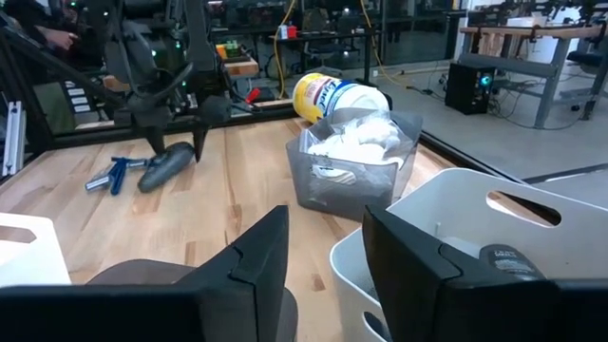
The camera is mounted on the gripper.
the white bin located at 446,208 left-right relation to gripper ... Right
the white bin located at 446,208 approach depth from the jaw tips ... 19cm
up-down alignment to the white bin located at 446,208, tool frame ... Down by 9cm
